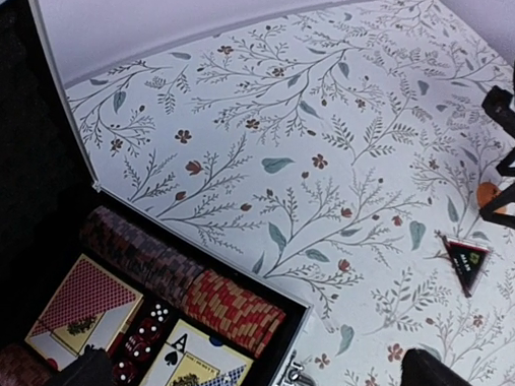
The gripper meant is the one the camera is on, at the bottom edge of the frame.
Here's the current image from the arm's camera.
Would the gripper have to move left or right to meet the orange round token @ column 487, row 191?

right

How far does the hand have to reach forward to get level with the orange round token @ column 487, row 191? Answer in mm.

267 millimeters

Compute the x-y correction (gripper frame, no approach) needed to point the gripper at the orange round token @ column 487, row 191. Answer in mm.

282 millimeters to the right and 60 millimeters down

